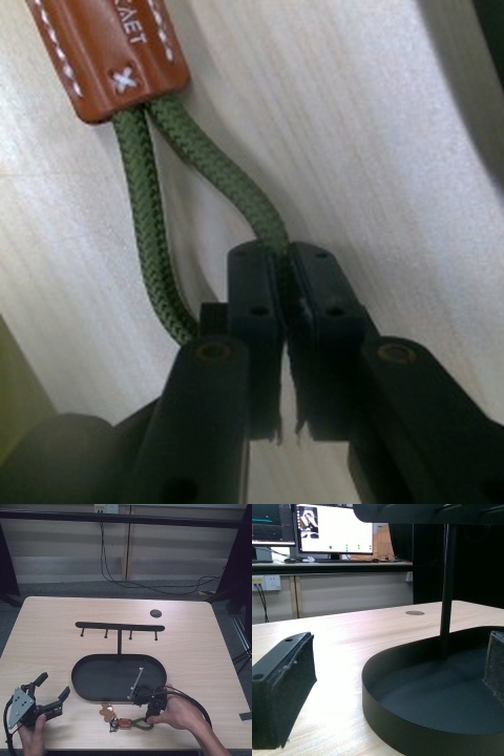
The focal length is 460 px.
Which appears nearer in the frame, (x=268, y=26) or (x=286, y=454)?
(x=268, y=26)

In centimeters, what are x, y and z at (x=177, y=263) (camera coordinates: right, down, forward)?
(-1.9, 0.3, 11.4)

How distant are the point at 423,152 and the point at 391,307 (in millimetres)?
37

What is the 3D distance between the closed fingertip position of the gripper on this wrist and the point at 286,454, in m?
0.05

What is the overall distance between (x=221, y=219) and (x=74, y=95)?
42mm

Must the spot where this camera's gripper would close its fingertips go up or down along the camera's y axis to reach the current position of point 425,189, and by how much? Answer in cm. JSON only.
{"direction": "up", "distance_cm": 2.0}

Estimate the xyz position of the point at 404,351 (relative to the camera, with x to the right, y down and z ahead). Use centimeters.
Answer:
(2.3, 1.5, 7.1)

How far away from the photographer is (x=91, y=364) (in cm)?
12.2

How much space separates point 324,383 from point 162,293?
1.68 inches

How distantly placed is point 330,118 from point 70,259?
0.07m

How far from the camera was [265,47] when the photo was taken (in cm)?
9.8

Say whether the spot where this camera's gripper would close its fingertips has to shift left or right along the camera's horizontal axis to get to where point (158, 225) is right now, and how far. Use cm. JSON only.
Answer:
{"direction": "left", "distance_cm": 2.6}

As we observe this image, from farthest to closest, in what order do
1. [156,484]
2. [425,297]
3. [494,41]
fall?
[425,297] > [494,41] > [156,484]

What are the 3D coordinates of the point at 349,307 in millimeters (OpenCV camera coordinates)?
(16, 9, 74)

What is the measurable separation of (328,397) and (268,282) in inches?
0.87

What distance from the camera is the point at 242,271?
0.08m

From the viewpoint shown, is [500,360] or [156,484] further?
[500,360]

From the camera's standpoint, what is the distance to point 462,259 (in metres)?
0.10

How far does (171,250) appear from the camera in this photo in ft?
0.37

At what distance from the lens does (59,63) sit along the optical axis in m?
0.09

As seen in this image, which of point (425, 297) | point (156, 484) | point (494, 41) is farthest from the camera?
point (425, 297)

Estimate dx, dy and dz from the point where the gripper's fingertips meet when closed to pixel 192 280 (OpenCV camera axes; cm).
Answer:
(-2.0, 0.1, 0.2)

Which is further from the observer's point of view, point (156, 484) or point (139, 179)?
point (139, 179)

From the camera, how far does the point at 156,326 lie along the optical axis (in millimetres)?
117

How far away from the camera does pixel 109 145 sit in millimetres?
106

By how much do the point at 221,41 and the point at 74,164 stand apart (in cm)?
4.5

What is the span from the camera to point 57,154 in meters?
0.11
